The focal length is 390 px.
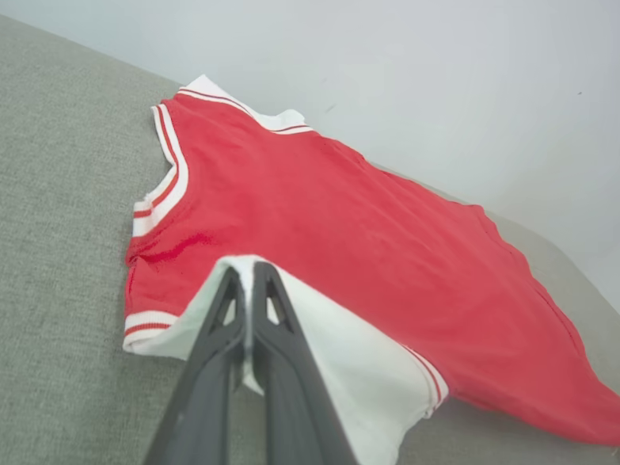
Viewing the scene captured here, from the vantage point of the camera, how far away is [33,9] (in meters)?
0.459

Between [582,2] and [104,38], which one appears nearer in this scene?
[104,38]

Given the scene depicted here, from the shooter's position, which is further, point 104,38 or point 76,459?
point 104,38

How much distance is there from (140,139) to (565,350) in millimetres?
425

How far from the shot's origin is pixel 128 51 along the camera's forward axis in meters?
0.521

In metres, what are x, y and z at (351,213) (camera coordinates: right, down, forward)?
(0.035, -0.016, 0.352)

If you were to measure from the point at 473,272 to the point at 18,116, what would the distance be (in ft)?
1.320

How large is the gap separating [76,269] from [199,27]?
468 mm

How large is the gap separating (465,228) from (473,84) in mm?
318

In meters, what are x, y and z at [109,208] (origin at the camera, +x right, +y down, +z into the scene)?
(-0.120, -0.015, 0.215)

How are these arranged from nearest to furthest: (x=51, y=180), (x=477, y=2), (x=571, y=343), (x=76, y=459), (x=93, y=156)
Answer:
(x=76, y=459) → (x=51, y=180) → (x=93, y=156) → (x=571, y=343) → (x=477, y=2)

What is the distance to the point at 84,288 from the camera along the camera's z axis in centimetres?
17.4

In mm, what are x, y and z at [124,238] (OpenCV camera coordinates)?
(-106, 3, 206)

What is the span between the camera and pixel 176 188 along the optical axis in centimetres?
25.3

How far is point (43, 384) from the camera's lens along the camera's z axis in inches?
5.45

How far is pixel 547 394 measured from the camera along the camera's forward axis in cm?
31.8

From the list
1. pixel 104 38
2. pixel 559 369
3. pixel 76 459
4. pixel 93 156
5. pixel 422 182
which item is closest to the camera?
pixel 76 459

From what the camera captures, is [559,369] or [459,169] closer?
[559,369]

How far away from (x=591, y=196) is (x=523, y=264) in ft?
1.777

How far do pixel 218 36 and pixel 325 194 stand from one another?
341 millimetres

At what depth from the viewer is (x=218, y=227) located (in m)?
0.244

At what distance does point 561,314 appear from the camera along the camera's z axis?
43.9 centimetres

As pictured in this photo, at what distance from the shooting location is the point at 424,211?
44.3 centimetres
